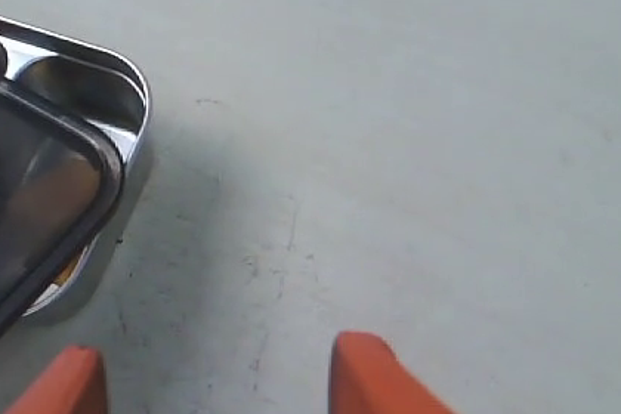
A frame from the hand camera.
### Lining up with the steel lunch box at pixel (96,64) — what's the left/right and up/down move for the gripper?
It needs 2.4 inches left and 0.2 inches up.

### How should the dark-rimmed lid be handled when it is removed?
Grip its rim and lift gently.

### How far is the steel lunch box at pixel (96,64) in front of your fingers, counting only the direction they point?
Estimated 11.2 inches.

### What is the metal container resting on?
A pale grey, scuffed surface.

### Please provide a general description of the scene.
A shiny metal container with a dark-rimmed lid resting over it sits at the left edge of a pale grey, scuffed surface. Two orange gripper fingers are visible along the bottom of the view. The remainder of the surface is largely empty.

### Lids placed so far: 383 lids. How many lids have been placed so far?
So far, 383 lids have been placed.

